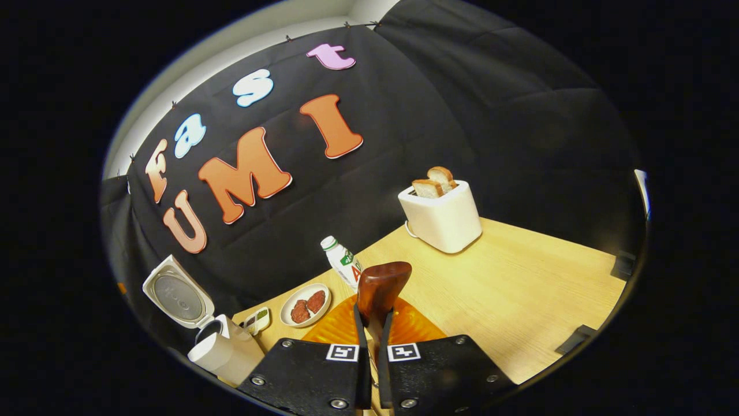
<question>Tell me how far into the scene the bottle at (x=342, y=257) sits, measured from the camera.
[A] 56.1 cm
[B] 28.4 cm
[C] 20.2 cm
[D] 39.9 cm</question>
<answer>[D]</answer>
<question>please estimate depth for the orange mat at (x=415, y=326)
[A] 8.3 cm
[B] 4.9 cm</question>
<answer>[A]</answer>
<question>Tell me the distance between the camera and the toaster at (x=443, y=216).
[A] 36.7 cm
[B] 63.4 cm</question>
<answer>[A]</answer>
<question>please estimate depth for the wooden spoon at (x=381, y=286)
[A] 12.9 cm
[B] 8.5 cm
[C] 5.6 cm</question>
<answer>[B]</answer>
